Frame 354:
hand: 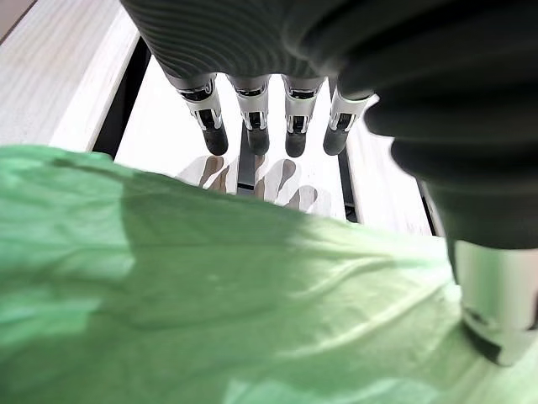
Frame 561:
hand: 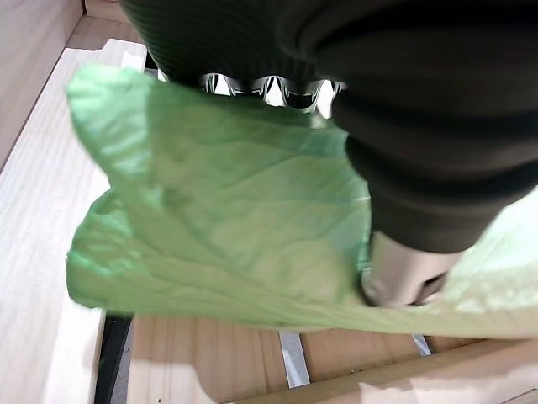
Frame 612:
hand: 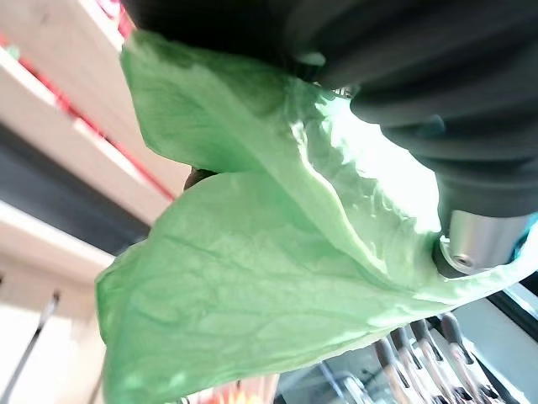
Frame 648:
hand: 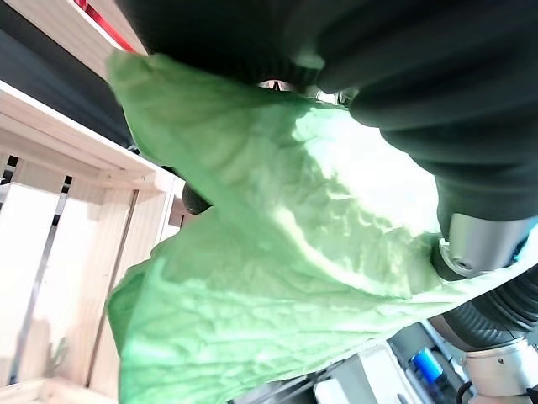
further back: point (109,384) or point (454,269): point (109,384)
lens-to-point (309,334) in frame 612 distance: 4.0 in
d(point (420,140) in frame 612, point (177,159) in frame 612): 2.9 in
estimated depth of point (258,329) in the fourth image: 4.0 in
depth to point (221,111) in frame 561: 4.2 in
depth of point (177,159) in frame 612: 3.6 in
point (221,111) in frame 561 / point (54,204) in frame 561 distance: 4.3 in
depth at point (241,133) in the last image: 3.2 in
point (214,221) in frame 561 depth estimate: 3.9 in
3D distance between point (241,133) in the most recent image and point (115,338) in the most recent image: 3.6 in
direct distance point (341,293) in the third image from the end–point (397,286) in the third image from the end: 0.8 in
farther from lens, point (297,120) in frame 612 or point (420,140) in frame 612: point (297,120) in frame 612
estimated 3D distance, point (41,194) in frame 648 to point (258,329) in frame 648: 18.4 in
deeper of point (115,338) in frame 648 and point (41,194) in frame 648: point (41,194) in frame 648
